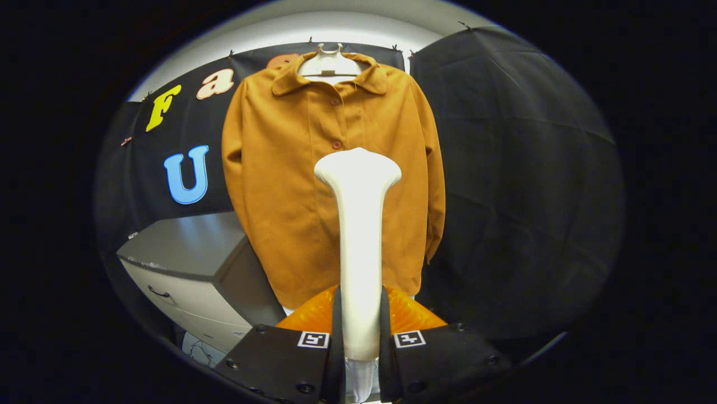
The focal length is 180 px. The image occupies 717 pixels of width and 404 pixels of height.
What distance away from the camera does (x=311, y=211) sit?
321 millimetres

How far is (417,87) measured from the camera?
324 millimetres

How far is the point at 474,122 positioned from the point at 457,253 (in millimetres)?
645

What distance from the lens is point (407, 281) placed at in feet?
1.230

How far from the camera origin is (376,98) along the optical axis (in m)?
0.299

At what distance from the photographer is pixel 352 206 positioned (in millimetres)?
141

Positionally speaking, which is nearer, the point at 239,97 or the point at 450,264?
the point at 239,97

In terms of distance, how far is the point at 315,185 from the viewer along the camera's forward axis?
317 millimetres

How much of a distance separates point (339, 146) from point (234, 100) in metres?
0.273

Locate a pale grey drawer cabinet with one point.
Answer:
[185, 280]

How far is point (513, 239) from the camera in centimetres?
45.3

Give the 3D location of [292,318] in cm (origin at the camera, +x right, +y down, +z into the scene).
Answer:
(-4.1, 7.4, 8.4)

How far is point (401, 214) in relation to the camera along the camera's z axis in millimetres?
368

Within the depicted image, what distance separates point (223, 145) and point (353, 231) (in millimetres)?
323

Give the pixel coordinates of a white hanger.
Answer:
(329, 63)

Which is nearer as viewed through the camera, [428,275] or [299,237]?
[299,237]

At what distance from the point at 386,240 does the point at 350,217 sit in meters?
0.232

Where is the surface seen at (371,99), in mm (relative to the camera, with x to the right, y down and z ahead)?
(18, -246, 298)

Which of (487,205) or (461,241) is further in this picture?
(461,241)
